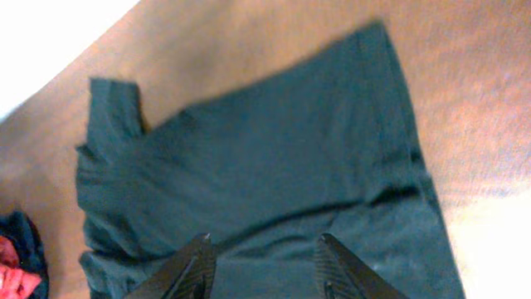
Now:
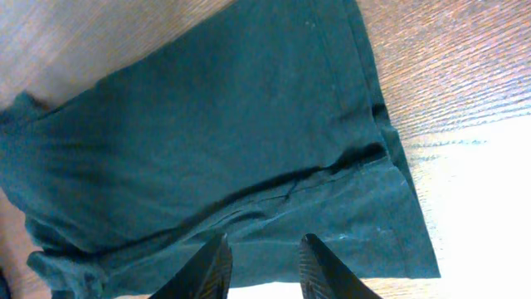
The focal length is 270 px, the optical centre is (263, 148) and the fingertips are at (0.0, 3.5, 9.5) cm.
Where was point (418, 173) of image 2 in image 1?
[449, 215]
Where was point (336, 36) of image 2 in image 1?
[384, 94]
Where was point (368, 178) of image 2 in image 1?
[404, 214]
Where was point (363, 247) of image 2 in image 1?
[396, 278]
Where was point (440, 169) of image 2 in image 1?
[469, 213]
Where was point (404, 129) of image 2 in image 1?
[438, 176]
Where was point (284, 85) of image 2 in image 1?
[337, 129]
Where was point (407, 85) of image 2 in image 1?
[442, 138]
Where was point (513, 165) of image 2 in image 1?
out of view
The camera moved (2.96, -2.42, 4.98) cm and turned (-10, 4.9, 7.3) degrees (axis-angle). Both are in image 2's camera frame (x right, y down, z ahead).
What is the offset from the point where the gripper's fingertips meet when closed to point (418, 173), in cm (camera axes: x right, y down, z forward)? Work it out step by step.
Match in image 1: (449, 215)
Lens distortion: small
Without the rotation = (449, 215) rotated by (10, -4.9, -7.3) degrees = (417, 144)
Shift in y = 144 - 173 = -29 px
Pixels from centre = 144 - 148 = -4 px
Depth = (focal length × move down - pixels from centre × move ahead) / shift = (270 × (-2.42) - (-4) × 4.98) / (-29) = (-653.4 - (-19.92)) / (-29) = -633.48 / (-29) = 21.8 cm
Right of the camera ≈ 12.7 cm
Down from the camera ≈ 2.0 cm
Offset = (right, down, depth) - fingertips = (12.7, 2.0, 21.8) - (0.0, 3.5, 9.5) = (12.7, -1.5, 12.3) cm
Between the fingers? no
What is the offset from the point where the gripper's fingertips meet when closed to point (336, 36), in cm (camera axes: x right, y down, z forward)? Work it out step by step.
Match in image 1: (384, 94)
Lens distortion: small
Without the rotation = (384, 94) rotated by (10, -4.9, -7.3) degrees = (352, 31)
Shift in x = 352 - 336 = 16 px
Pixels from centre = 352 - 263 = 89 px
Depth = (focal length × move right - pixels from centre × move ahead) / shift = (270 × 2.96 - 89 × 4.98) / 16 = (799.2 - 443.22) / 16 = 355.98 / 16 = 22.2 cm
Right of the camera = (x - centre x) × depth / focal length = (336 - 263) × 22.2 / 270 = 6.0 cm
Down from the camera = (y - centre y) × depth / focal length = (36 - 148) × 22.2 / 270 = -9.2 cm
Offset = (right, down, depth) - fingertips = (6.0, -9.2, 22.2) - (0.0, 3.5, 9.5) = (6.0, -12.7, 12.7) cm
Between the fingers? no
